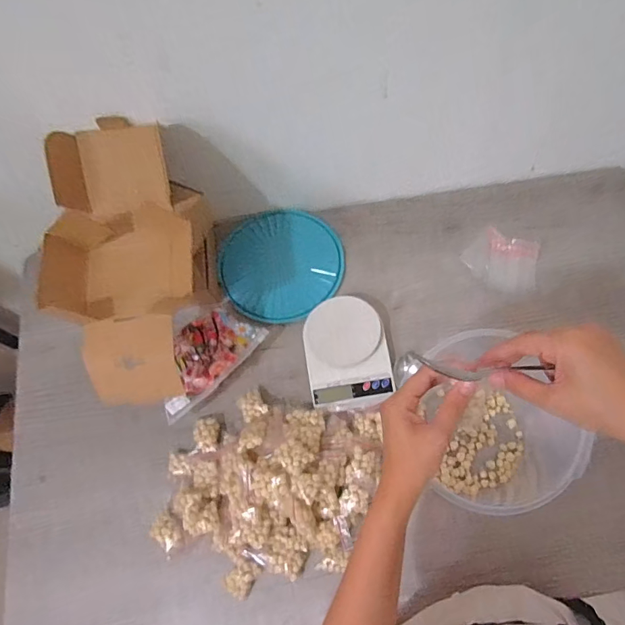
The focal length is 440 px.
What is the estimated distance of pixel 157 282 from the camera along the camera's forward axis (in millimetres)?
582

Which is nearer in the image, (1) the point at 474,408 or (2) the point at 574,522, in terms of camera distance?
(1) the point at 474,408

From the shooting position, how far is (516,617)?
36.3 centimetres

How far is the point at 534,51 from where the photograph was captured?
0.714 metres

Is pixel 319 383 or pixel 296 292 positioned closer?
pixel 319 383

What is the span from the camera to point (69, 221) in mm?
605

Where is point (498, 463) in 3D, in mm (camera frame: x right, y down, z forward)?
(282, 227, 591)

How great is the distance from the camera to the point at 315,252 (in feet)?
2.555

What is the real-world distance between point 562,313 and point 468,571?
1.458 feet

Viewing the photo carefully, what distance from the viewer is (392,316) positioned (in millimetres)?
733

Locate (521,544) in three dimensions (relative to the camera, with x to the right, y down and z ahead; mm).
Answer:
(309, 341, 554)

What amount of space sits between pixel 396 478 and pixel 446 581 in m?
0.346

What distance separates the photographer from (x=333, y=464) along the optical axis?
59.1 centimetres

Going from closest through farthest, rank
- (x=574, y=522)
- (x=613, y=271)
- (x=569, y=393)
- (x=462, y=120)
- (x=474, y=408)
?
(x=569, y=393), (x=474, y=408), (x=574, y=522), (x=613, y=271), (x=462, y=120)

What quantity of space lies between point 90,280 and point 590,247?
748 mm

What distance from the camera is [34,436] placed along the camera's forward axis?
0.729m

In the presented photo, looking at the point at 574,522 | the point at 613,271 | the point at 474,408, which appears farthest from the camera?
the point at 613,271

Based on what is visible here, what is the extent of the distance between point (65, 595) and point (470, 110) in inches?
39.36

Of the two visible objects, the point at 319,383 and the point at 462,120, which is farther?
the point at 462,120

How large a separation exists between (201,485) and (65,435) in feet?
0.793

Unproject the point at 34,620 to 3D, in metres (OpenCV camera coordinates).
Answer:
(-0.390, 0.444, 0.626)

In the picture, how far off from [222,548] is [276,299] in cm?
39.1

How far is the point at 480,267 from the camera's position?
717 mm
